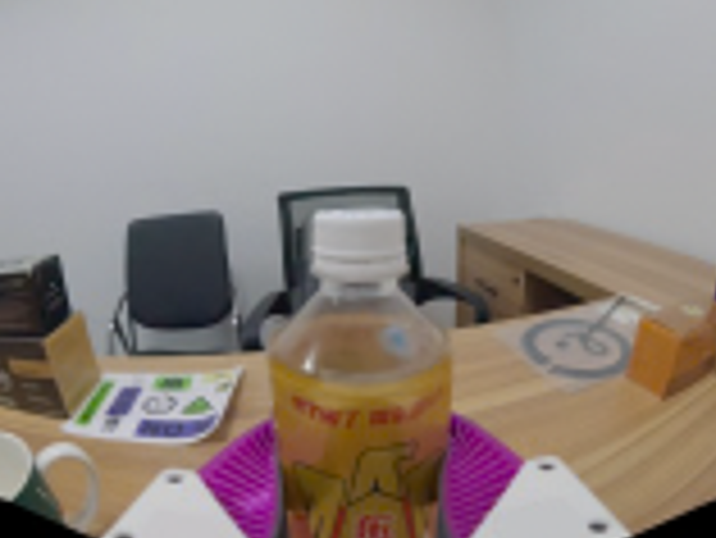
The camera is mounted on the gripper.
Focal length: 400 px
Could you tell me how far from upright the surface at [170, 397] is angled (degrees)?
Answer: 89
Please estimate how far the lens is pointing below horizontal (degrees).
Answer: 16
